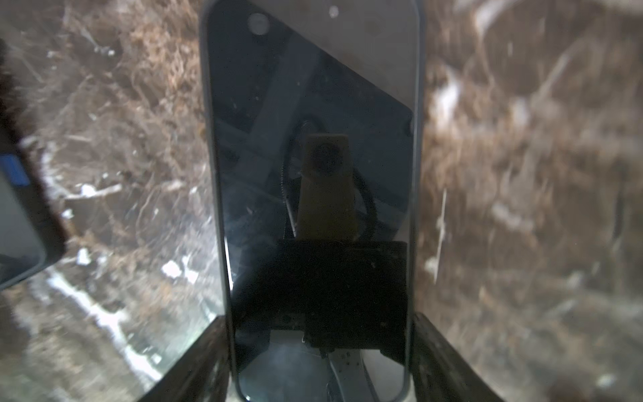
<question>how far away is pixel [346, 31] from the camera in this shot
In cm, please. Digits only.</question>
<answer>7.9</answer>
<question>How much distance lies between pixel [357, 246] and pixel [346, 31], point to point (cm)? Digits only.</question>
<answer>7.2</answer>
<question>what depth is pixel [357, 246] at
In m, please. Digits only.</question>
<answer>0.084</answer>
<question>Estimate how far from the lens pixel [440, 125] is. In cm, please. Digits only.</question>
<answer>8.3</answer>
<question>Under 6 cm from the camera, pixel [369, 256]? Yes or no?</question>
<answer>No</answer>
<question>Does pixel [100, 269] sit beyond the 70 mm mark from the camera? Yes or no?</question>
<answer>Yes</answer>
